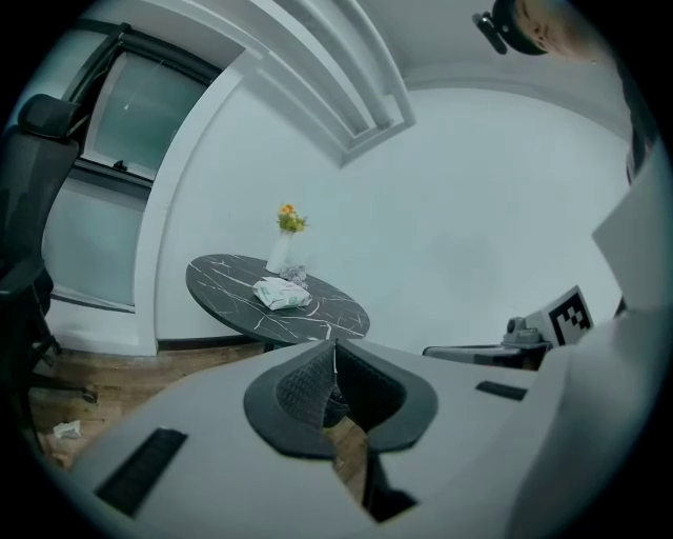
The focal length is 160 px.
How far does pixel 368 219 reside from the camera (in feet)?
3.217

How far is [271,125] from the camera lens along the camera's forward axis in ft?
2.314

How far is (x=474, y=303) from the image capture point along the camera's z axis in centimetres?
57.6

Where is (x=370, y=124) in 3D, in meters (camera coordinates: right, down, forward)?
(0.292, -1.181, 1.049)

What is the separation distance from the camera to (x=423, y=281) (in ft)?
2.418

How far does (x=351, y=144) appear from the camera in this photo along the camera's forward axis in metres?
1.166

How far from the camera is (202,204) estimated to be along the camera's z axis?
63.1 centimetres

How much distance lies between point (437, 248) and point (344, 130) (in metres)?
1.186

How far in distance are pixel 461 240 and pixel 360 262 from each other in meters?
0.570

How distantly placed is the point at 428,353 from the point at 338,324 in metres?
0.384

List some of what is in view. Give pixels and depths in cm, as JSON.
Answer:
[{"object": "wet wipes pack", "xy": [281, 295], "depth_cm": 45.3}]

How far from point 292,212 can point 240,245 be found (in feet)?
1.329

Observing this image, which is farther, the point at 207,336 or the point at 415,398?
the point at 207,336

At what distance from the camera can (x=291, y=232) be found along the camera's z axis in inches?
31.45

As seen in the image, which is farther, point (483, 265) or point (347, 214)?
point (347, 214)

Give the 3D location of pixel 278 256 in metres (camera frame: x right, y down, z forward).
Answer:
(-0.300, -0.051, 0.799)

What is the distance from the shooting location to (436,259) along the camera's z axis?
71.0 cm
